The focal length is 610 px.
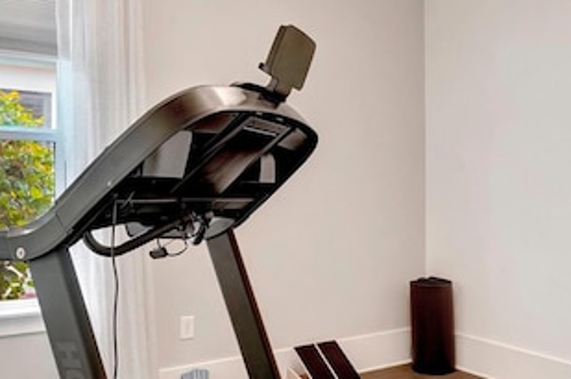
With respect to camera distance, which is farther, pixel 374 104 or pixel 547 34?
pixel 374 104

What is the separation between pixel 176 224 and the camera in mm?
1615

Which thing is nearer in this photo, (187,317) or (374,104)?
(187,317)

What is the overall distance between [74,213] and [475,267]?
111 inches

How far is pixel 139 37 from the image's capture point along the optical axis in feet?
9.72

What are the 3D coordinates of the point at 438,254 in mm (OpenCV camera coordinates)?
(1001, 422, 3892)

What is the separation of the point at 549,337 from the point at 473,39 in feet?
5.88

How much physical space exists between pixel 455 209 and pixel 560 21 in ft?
4.03

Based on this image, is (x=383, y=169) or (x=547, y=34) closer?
(x=547, y=34)

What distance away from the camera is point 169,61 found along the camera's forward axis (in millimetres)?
3161

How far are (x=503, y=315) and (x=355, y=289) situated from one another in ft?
2.90

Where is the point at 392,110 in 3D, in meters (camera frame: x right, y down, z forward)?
(0.69, -0.50, 3.88)

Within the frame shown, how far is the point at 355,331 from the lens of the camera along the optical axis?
3.69 metres

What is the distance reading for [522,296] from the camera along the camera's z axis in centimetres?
332

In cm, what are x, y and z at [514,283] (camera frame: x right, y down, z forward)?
(131, 54, 336)

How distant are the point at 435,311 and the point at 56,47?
8.09 feet

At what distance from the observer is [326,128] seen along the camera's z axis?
3.60 meters

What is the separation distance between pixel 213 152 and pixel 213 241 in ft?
1.78

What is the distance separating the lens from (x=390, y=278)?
3.84m

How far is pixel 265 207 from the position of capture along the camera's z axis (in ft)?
11.1

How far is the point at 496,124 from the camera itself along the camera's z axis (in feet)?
11.5
